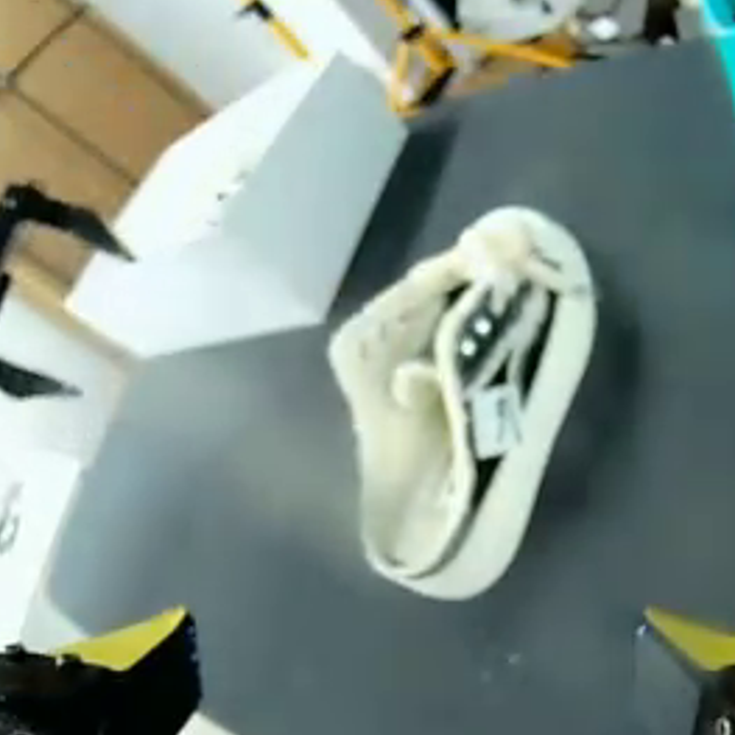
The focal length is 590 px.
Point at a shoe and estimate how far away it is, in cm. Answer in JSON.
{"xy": [459, 367], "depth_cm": 29.4}
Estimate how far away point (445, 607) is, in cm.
33.0
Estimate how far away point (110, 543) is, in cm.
59.6
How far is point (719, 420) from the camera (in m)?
0.289
